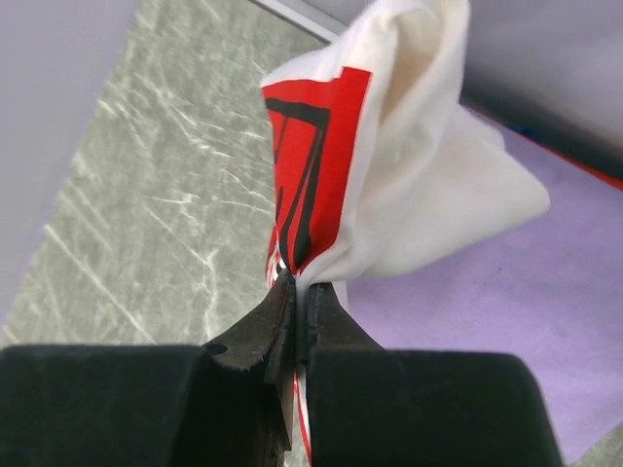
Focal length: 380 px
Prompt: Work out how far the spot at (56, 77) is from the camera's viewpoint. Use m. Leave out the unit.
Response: 0.362

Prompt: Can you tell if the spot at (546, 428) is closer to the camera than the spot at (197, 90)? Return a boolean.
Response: True

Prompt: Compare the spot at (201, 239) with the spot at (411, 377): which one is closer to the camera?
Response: spot at (411, 377)

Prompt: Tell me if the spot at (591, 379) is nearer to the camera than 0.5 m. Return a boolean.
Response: True

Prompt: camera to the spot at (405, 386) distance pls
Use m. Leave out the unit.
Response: 0.032

